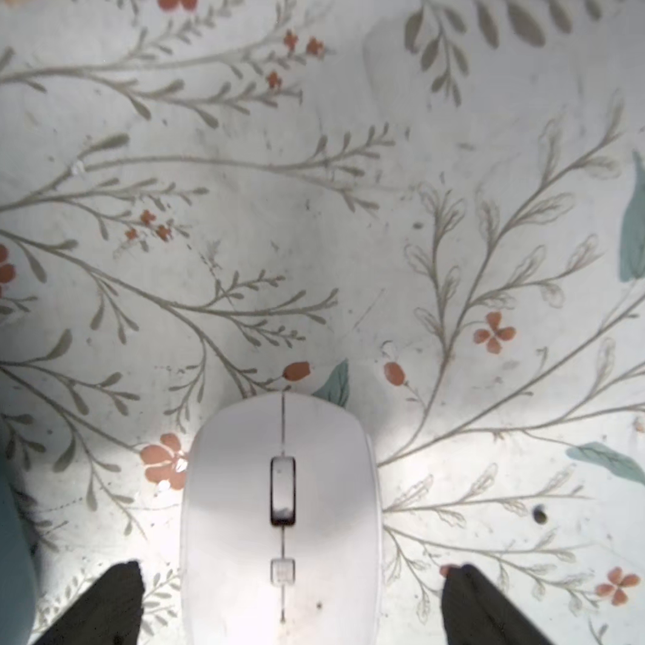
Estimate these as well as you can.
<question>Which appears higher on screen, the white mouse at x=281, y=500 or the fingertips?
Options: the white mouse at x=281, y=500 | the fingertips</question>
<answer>the white mouse at x=281, y=500</answer>
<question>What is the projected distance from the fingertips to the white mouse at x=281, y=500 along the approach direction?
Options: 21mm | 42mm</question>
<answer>21mm</answer>
